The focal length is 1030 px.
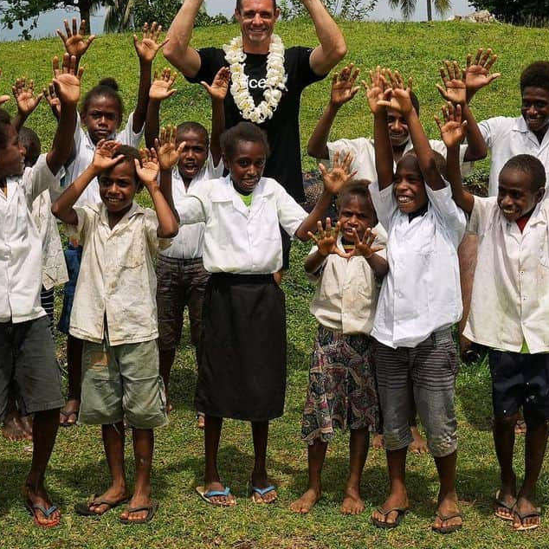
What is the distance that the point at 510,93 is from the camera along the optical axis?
14.4 metres

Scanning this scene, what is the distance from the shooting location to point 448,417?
4924 millimetres

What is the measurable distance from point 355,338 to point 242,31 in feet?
5.89

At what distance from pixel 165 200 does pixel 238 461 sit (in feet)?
5.61

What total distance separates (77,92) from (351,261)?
1565 millimetres

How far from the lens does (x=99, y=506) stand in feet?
16.5

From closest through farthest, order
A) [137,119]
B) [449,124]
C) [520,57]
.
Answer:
1. [449,124]
2. [137,119]
3. [520,57]

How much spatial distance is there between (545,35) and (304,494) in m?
14.7

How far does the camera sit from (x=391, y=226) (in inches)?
197

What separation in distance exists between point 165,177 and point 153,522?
5.32 ft

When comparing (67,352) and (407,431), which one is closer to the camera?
(407,431)

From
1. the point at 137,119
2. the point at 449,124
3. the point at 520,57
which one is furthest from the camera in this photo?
the point at 520,57

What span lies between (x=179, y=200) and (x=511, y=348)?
176 centimetres

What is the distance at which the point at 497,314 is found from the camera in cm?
500

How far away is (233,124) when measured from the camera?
18.7ft

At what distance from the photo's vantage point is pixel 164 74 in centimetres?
509

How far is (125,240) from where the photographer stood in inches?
195

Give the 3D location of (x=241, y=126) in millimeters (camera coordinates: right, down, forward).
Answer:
(-165, -730, 5077)

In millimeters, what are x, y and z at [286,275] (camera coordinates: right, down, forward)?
(100, 9, 8893)

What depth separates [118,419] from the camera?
5016 millimetres

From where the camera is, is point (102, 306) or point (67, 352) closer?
point (102, 306)

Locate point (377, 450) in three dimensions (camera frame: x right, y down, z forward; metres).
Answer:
(0.59, 1.00, 5.94)

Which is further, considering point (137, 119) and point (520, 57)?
point (520, 57)
